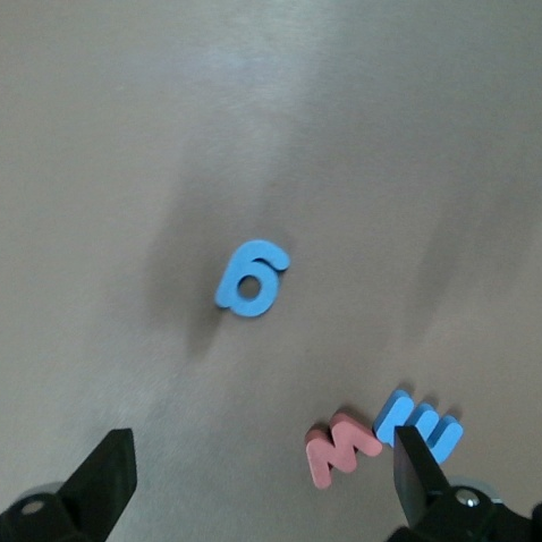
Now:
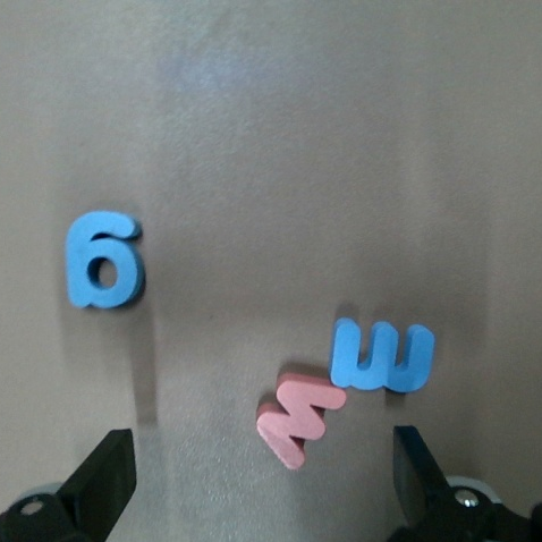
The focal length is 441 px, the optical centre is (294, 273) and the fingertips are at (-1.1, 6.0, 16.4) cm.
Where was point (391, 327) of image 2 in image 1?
[435, 413]
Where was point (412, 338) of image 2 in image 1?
[446, 426]
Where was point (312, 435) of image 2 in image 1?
[344, 468]
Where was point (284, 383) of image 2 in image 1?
[341, 422]
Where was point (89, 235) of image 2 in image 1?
[252, 256]
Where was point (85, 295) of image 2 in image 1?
[228, 299]
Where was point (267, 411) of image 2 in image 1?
[318, 437]
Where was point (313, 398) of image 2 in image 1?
[357, 441]
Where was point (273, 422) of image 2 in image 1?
[320, 447]
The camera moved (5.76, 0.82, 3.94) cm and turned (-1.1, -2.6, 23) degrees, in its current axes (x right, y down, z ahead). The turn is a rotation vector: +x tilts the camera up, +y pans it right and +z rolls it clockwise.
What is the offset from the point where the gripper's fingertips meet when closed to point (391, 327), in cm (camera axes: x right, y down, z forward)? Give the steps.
Same point in image 1: (435, 413)
Lens distortion: small
Corrected for the turn = (435, 413) rotated by (1.1, 2.6, -23) degrees = (499, 335)
Parallax in x = 499 - 391 = 108 px
Pixels from centre = 499 - 294 = 205 px
Depth = (focal length * move right - pixels from centre * move ahead) / parallax = (441 * 5.76 - 205 * 3.94) / 108 = (2540.16 - 807.7) / 108 = 1732.46 / 108 = 16.0 cm
Right of the camera = (x - centre x) * depth / focal length = (391 - 294) * 16.0 / 441 = 3.5 cm
Down from the camera = (y - centre y) * depth / focal length = (327 - 273) * 16.0 / 441 = 2.0 cm
From the fingertips = (right, down, depth) - fingertips = (3.5, 2.0, 16.0) - (-1.1, 6.0, 16.4) = (4.6, -4.0, -0.4) cm
Between the fingers? no
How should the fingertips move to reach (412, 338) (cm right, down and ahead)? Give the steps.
Same point in image 1: (446, 426)
Lens distortion: small
Corrected for the turn = (446, 426) rotated by (1.1, 2.6, -23) degrees = (515, 343)
Parallax in x = 515 - 412 = 103 px
Pixels from centre = 515 - 294 = 221 px
Depth = (focal length * move right - pixels from centre * move ahead) / parallax = (441 * 5.76 - 221 * 3.94) / 103 = (2540.16 - 870.74) / 103 = 1669.42 / 103 = 16.2 cm
Right of the camera = (x - centre x) * depth / focal length = (412 - 294) * 16.2 / 441 = 4.3 cm
Down from the camera = (y - centre y) * depth / focal length = (338 - 273) * 16.2 / 441 = 2.4 cm
From the fingertips = (right, down, depth) - fingertips = (4.3, 2.4, 16.2) - (-1.1, 6.0, 16.4) = (5.4, -3.6, -0.2) cm
Between the fingers? no
